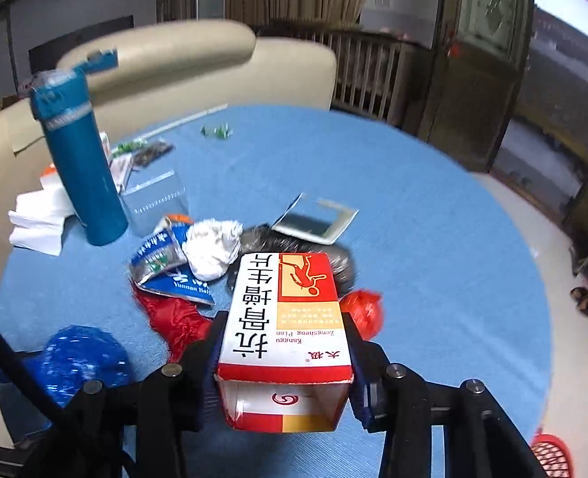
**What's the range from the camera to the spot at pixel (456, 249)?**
roughly 31.5 centimeters

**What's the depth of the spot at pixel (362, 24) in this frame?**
roughly 207.2 centimeters

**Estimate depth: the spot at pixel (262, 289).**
roughly 10.6 centimeters

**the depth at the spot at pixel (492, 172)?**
roughly 200.9 centimeters

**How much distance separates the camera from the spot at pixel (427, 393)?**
roughly 6.2 centimeters

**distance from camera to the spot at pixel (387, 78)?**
roughly 164.7 centimeters

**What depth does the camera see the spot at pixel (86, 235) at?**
roughly 25.9 centimeters

